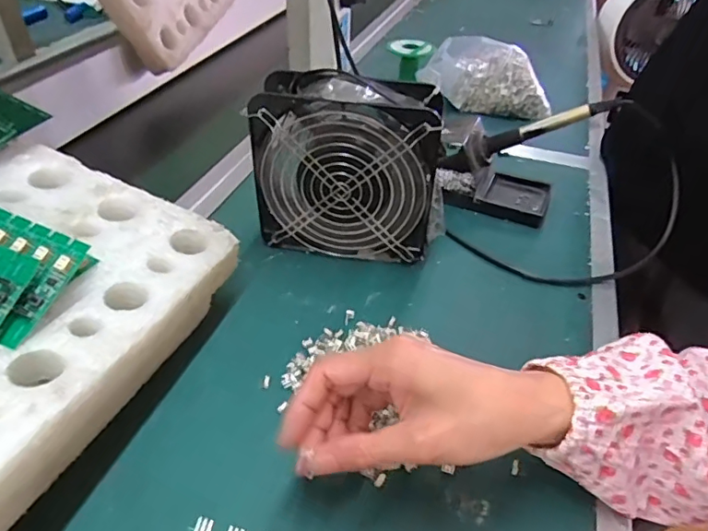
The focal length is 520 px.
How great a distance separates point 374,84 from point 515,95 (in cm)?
35.4

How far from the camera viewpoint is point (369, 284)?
450 millimetres

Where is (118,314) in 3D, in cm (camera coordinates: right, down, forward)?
(-14.4, 3.0, 31.4)

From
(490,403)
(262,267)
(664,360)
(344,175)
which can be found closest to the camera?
(490,403)

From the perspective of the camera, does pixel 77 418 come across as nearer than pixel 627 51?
Yes

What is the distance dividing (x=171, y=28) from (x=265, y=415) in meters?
0.567

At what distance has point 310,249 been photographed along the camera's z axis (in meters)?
0.479

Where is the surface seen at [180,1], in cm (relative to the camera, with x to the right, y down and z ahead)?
(-23.7, -36.1, 70.3)

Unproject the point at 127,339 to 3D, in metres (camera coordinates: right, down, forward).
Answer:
(-0.132, 0.043, 0.300)

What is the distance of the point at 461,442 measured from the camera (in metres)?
0.259

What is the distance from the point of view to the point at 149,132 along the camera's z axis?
29.27 inches

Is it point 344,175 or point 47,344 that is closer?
point 47,344

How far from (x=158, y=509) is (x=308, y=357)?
13.6cm

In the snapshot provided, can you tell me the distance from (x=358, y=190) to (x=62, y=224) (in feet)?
0.719

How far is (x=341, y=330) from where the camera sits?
0.405m

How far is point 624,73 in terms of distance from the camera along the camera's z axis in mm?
1146

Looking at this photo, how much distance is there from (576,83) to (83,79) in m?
0.833

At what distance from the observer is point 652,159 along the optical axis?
21.68 inches

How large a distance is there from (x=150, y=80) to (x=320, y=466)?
24.10 inches

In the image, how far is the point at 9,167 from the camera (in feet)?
1.260

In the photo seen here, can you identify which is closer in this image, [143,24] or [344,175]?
[344,175]

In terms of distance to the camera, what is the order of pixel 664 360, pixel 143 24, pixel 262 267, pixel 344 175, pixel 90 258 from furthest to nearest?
1. pixel 143 24
2. pixel 262 267
3. pixel 344 175
4. pixel 90 258
5. pixel 664 360

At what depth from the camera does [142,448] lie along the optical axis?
32.9 cm
